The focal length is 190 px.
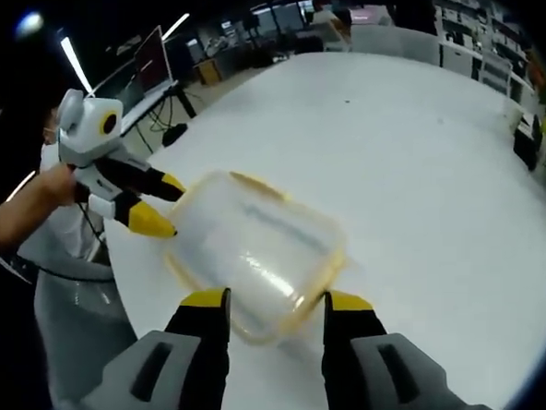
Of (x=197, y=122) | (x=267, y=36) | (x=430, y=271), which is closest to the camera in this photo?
(x=430, y=271)

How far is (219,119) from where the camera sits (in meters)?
0.499

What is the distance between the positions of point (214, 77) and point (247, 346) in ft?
16.773

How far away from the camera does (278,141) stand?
337 mm

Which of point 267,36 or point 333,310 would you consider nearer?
point 333,310

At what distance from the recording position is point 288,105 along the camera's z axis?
421 millimetres

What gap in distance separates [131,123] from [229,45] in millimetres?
4859

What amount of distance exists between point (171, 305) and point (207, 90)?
4483mm

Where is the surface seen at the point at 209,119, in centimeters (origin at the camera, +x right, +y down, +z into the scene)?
(-19.1, -25.8, 52.9)

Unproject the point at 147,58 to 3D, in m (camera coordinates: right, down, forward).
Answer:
(-0.503, -0.586, 0.489)

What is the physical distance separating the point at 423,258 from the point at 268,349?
0.591 feet

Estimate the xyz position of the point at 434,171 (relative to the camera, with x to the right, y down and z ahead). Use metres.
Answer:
(0.227, -0.047, 0.201)

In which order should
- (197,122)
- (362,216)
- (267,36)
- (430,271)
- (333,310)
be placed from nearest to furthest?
(333,310), (430,271), (362,216), (197,122), (267,36)

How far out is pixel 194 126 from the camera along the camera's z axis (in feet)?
1.768

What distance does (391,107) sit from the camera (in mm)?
312

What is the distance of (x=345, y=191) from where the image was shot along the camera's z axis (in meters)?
0.232

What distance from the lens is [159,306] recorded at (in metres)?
0.212

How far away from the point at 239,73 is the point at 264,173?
15.557 feet

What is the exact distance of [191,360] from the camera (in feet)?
0.137

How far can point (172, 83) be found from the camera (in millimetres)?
506

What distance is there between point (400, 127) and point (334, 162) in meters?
0.155

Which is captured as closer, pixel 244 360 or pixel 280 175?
pixel 244 360

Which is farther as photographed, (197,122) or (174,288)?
(197,122)
